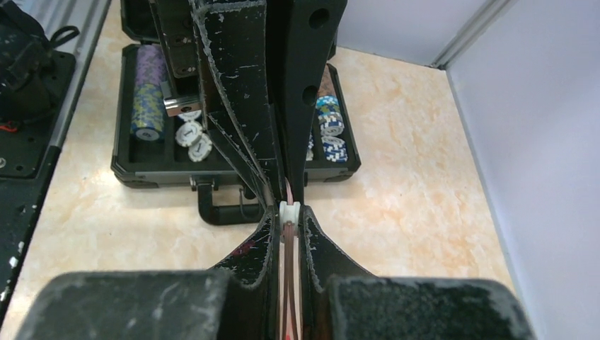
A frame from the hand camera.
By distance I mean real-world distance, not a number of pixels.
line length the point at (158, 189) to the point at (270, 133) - 0.33m.
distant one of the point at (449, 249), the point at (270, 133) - The point at (449, 249).
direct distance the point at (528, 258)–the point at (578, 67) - 0.33m.
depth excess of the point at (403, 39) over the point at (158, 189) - 0.29m.
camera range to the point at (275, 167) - 0.14m.
